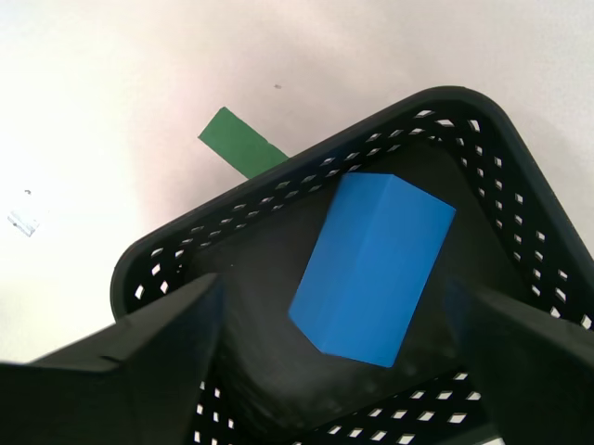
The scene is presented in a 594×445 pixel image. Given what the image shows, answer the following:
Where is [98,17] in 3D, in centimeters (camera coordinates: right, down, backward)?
(-13.7, -14.1, -25.0)

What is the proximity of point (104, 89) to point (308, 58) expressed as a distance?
0.451ft

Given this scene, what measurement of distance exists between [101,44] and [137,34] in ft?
0.084

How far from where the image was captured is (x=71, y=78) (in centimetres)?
24.2

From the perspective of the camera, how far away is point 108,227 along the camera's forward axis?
0.230 metres

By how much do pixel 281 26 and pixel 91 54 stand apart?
13.0cm

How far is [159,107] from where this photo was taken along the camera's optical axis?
0.240m

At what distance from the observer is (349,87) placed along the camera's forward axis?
0.228 meters

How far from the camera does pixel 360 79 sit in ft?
0.745

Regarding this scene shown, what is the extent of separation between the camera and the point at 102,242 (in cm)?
23.1

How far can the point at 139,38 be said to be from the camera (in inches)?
9.66

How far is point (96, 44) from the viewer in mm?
246

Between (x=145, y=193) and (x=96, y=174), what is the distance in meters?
0.033

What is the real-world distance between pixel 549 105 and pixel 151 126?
0.251 meters

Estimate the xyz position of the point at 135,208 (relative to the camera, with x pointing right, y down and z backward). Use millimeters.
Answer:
(-104, -8, -236)

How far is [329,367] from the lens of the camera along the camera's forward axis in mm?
312

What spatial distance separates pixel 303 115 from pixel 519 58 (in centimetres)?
13.7

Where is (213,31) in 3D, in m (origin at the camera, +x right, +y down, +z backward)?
(-0.056, -0.127, -0.244)
